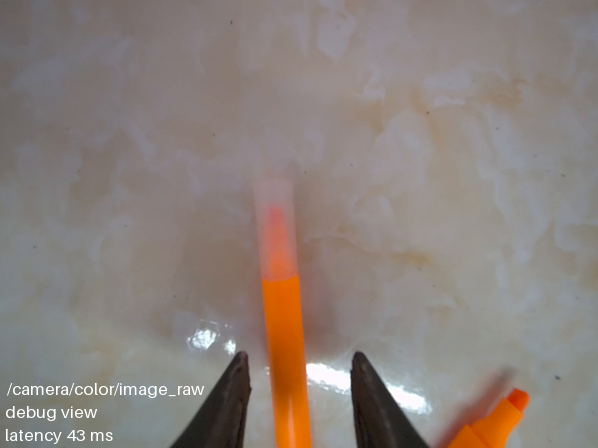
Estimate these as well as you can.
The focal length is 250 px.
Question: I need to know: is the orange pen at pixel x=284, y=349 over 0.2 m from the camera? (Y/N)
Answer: N.

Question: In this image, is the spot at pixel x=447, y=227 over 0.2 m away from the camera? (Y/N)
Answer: N.

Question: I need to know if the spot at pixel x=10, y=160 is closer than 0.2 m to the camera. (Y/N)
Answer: Y.

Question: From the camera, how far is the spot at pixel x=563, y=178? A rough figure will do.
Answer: 0.11 m.

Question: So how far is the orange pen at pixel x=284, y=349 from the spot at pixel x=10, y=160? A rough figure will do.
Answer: 0.13 m.

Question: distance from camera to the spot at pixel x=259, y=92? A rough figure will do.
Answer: 0.10 m.

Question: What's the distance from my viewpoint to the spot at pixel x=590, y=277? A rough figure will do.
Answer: 0.11 m.

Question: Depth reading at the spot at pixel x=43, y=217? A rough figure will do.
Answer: 0.11 m.

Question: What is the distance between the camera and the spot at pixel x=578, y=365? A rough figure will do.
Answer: 0.11 m.

